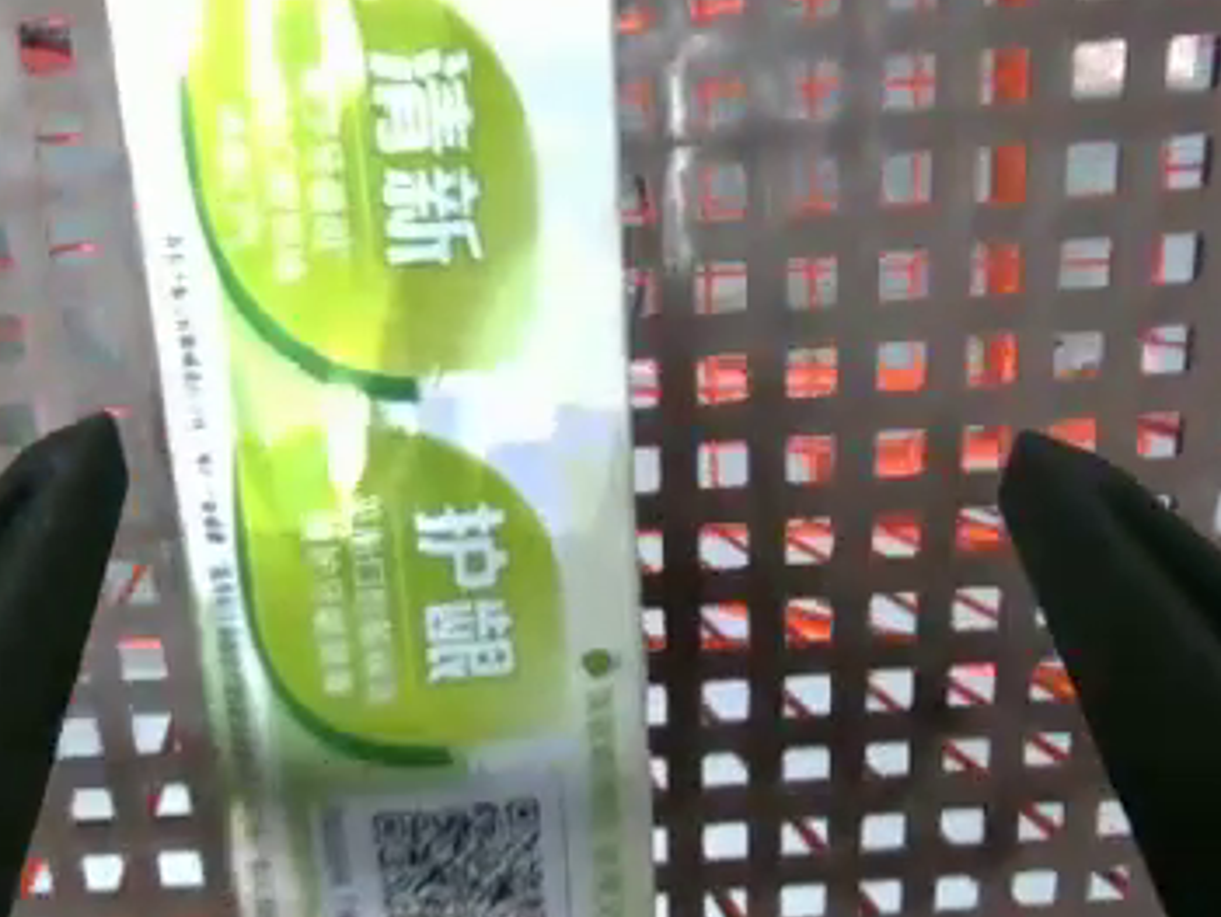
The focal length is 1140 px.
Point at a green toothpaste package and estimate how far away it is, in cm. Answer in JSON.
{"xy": [361, 29], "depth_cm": 8.2}
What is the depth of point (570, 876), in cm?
10.0
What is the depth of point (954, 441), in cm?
14.5
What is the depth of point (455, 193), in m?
0.084
